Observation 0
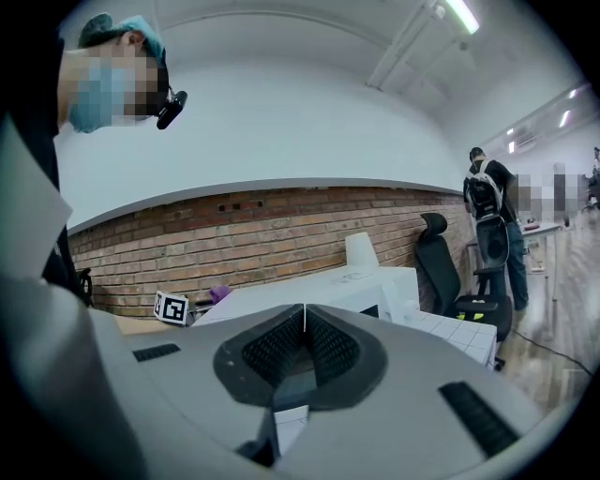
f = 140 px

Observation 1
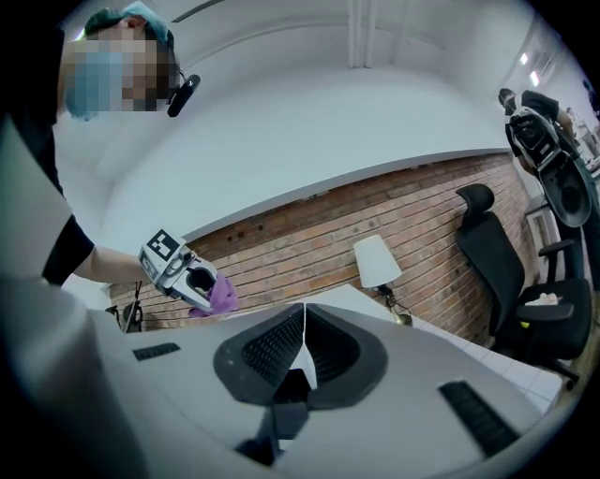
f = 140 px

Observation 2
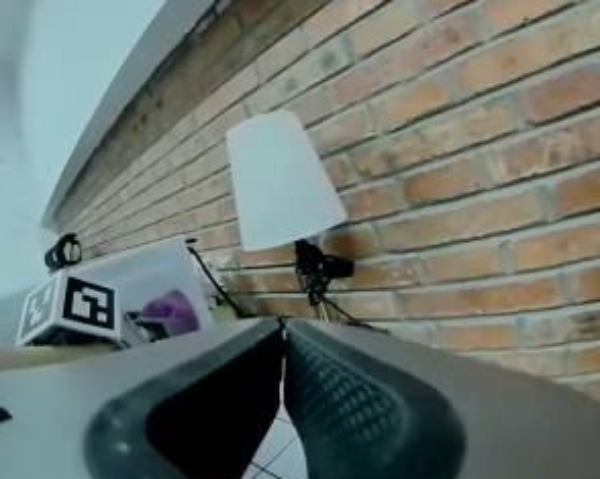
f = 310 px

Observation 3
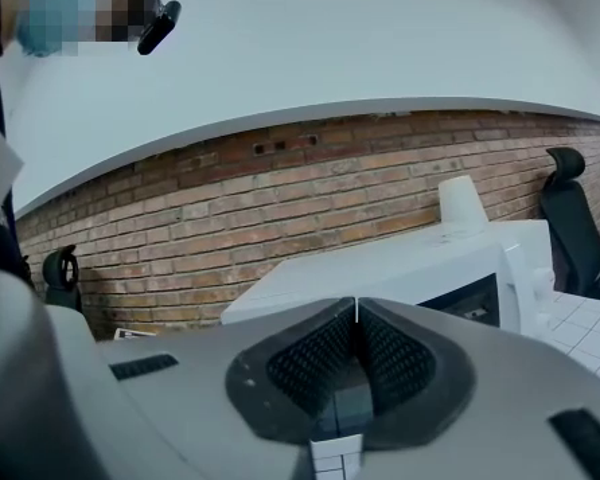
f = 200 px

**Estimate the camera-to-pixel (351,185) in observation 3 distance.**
66.0 cm

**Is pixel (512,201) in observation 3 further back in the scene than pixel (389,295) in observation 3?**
yes

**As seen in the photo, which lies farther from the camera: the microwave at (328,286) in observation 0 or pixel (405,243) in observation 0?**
pixel (405,243) in observation 0

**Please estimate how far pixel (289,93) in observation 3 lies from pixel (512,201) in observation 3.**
101.7 cm

